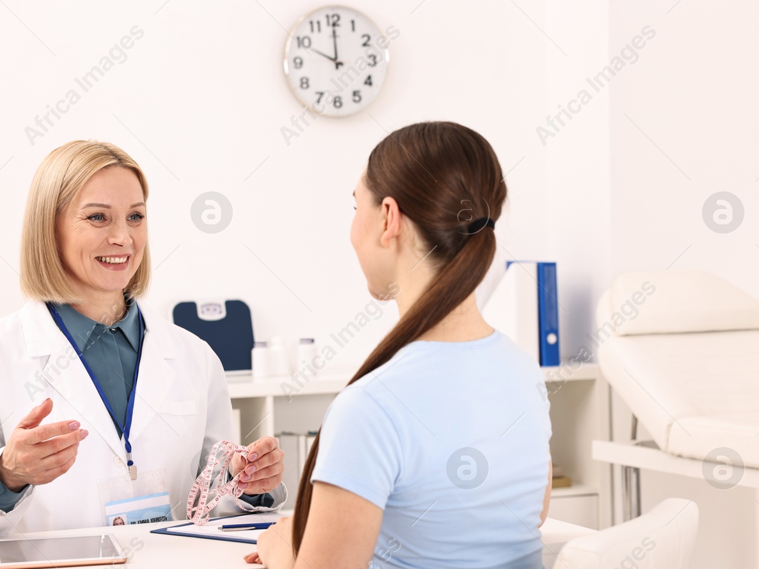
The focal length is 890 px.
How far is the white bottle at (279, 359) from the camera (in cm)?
309.2
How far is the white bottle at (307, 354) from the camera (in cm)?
315.0
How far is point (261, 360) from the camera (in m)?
3.04
